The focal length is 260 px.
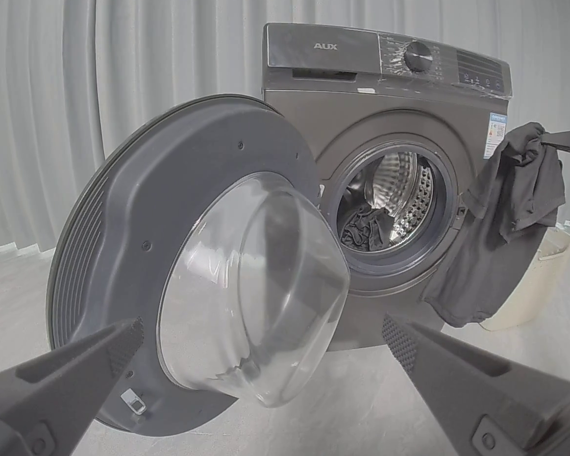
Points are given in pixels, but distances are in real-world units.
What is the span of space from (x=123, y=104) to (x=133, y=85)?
0.089 m

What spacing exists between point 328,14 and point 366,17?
0.171 metres

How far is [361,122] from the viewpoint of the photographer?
0.466 m

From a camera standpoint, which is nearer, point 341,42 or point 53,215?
point 341,42

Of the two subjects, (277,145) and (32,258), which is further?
(32,258)

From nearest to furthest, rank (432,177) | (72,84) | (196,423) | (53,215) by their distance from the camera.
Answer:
(196,423) → (432,177) → (72,84) → (53,215)

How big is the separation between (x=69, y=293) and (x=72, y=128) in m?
1.059

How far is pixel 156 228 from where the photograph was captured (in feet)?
0.582

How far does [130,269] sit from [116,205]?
0.159 ft

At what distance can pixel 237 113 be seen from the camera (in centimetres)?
22.2

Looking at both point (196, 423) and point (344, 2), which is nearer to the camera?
point (196, 423)

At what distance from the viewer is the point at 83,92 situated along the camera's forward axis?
2.380ft

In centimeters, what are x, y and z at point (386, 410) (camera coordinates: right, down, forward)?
(27.7, 48.9, 59.1)

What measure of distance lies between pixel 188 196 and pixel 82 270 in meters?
0.101

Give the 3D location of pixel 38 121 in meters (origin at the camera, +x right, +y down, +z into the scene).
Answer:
(-1.075, -0.433, 0.740)

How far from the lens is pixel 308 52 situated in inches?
15.20

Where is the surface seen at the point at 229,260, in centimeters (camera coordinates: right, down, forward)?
(-5.0, 3.0, 22.5)

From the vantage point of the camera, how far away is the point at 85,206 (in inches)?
5.81

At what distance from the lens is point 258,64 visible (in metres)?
0.833

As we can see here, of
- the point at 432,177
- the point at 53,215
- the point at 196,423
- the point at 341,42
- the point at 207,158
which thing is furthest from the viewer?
the point at 53,215

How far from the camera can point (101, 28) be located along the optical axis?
0.625 m

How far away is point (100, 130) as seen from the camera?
0.821m

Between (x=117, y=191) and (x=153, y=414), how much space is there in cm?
23.5
